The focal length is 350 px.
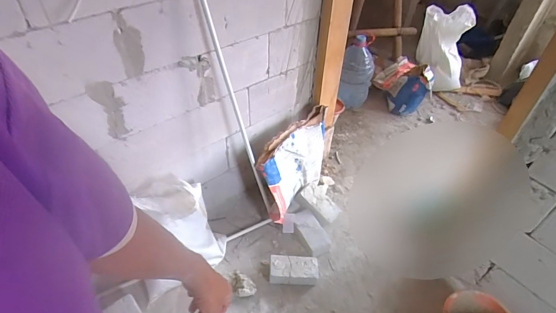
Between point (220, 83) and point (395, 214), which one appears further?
point (395, 214)

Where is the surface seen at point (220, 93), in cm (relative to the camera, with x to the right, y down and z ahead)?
(-19.9, -21.5, 120.0)

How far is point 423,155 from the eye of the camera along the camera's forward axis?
168.8 centimetres

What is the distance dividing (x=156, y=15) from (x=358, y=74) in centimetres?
108.6

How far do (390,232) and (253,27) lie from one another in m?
0.984

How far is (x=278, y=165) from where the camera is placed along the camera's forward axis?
4.575 ft

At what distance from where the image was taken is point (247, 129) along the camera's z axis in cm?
138.7

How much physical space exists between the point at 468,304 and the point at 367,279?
1.143ft

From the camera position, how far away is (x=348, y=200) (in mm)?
1600

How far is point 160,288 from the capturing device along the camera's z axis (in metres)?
1.311

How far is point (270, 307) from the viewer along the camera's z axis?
129.9cm

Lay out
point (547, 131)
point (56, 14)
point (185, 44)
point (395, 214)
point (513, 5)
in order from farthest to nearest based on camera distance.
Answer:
point (513, 5) > point (395, 214) > point (185, 44) > point (547, 131) > point (56, 14)

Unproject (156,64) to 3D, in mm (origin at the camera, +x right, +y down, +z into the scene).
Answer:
(-351, -264, 1006)

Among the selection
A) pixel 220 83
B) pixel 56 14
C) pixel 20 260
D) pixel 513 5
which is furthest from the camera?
pixel 513 5

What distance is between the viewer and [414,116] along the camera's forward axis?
6.077 ft

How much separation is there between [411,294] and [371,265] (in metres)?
0.174

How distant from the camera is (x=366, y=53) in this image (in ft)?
5.517

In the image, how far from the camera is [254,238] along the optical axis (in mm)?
1490

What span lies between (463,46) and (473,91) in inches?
10.90

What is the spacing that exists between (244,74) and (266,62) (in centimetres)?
8.8

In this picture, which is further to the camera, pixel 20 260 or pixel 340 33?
pixel 340 33

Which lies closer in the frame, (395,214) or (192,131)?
(192,131)

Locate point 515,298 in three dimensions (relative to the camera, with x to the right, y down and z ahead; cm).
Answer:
(78.1, 46.8, 114.9)
